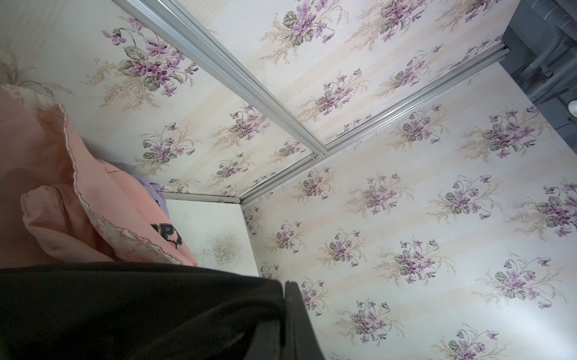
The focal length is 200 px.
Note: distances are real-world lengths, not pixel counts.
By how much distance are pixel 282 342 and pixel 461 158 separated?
747 millimetres

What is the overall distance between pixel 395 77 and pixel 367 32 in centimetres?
19.9

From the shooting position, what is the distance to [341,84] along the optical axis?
0.497 m

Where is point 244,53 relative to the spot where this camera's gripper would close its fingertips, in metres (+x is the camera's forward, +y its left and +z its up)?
(0.252, 0.068, 0.250)

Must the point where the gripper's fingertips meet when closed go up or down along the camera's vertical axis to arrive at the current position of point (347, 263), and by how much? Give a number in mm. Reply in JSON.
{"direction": "down", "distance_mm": 225}

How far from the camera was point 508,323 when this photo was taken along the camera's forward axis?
0.513 metres

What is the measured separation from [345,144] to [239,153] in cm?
37.4

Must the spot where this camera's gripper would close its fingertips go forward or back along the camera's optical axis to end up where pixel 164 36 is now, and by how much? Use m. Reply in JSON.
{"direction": "forward", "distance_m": 0.122}

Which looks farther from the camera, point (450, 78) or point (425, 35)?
point (450, 78)

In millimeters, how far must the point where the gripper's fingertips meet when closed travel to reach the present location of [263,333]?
30

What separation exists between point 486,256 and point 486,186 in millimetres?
179

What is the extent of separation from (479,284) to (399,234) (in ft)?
0.700

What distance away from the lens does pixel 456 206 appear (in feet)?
1.924

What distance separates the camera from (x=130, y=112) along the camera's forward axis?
1.170 feet

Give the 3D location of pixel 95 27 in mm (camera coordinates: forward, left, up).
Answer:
(248, 231, 172)

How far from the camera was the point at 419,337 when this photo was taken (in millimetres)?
587

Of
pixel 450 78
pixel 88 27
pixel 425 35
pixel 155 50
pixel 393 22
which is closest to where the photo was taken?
pixel 88 27

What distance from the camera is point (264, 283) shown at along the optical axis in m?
0.088

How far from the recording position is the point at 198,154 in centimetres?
52.7

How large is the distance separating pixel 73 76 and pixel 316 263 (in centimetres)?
74.7

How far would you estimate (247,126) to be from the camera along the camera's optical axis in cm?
51.1

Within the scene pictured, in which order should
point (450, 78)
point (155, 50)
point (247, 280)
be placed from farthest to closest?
point (450, 78) > point (155, 50) > point (247, 280)

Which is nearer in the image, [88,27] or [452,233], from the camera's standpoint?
[88,27]

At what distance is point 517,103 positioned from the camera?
1.809 feet

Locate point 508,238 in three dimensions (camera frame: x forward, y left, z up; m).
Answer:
(0.532, -0.589, -0.151)

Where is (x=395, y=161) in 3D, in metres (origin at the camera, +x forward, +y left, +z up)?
(0.665, -0.364, 0.048)

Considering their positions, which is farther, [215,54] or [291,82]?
[291,82]
